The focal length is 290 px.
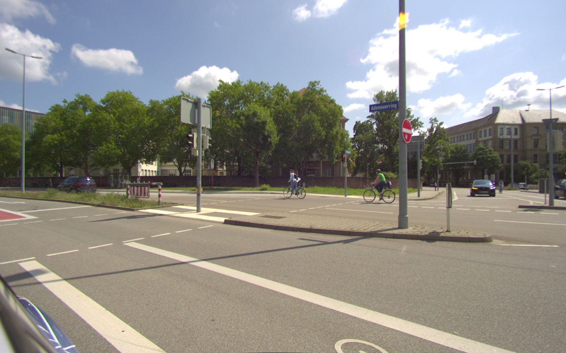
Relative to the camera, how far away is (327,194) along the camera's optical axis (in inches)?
996

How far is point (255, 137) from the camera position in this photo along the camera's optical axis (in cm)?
3273

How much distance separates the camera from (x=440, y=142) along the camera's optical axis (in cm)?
6088

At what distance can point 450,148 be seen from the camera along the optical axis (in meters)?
60.6

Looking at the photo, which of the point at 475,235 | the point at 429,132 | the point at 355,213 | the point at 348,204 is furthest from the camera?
the point at 429,132

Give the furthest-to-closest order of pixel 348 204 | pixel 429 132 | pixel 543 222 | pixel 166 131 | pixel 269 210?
pixel 429 132, pixel 166 131, pixel 348 204, pixel 269 210, pixel 543 222

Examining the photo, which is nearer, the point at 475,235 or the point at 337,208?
the point at 475,235

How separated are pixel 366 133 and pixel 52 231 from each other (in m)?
72.0

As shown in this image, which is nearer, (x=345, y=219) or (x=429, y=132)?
(x=345, y=219)

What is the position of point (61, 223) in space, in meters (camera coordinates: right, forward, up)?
(-7.41, 10.05, -1.60)

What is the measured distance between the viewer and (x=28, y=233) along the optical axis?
8356 mm

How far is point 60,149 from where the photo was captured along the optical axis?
52.4 m

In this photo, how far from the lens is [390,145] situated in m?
68.3

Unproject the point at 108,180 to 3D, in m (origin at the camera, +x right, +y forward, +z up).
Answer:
(-33.59, 58.06, -0.91)

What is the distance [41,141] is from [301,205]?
63.8m

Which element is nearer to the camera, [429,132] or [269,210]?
[269,210]

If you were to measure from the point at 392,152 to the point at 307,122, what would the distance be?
1112 inches

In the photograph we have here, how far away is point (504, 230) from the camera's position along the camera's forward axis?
7539 millimetres

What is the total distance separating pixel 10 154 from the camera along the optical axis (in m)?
71.3

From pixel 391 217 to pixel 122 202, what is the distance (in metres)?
12.7

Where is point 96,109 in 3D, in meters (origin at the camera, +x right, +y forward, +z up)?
(-34.04, 54.93, 12.00)

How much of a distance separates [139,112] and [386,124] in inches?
2016

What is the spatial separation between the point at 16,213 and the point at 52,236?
8.31m
